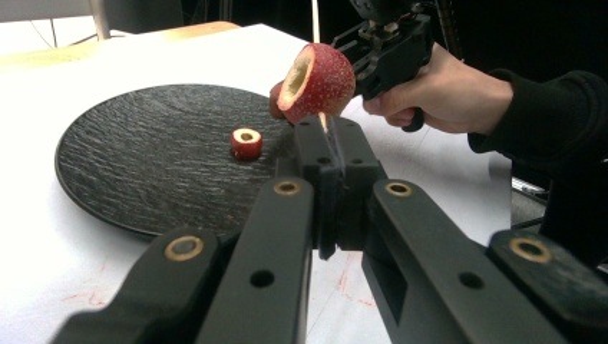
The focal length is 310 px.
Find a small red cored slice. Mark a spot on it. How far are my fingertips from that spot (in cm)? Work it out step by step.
Where the fingertips would meet: at (317, 158), depth ≈ 10.8 cm
Small red cored slice: at (245, 144), depth ≈ 26.6 cm
Ahead = object depth - fingertip depth = 26.6 - 10.8 = 15.8 cm
Right of the fingertips ≈ -5.4 cm
Down from the fingertips ≈ -1.9 cm
Total distance = √(ahead² + right² + down²) = √(15.8² + (-5.4)² + (-1.9)²) = 16.8 cm
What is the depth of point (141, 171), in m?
0.233
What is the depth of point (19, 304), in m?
0.161
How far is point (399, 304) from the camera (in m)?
0.072
